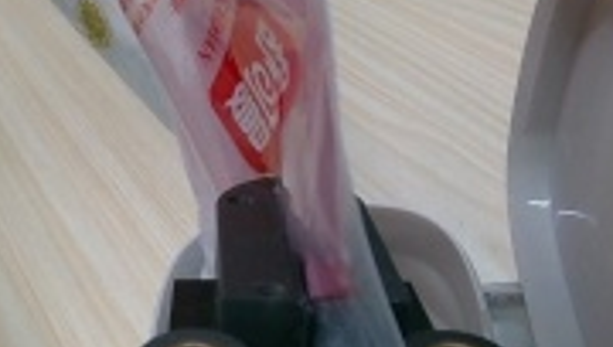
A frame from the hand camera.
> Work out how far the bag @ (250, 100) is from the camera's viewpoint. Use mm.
103 millimeters.
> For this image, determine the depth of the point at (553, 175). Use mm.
163 millimeters.
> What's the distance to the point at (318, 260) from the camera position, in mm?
85 millimeters.
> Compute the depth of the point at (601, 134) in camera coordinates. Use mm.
140 millimeters.
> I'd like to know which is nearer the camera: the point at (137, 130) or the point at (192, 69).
The point at (192, 69).
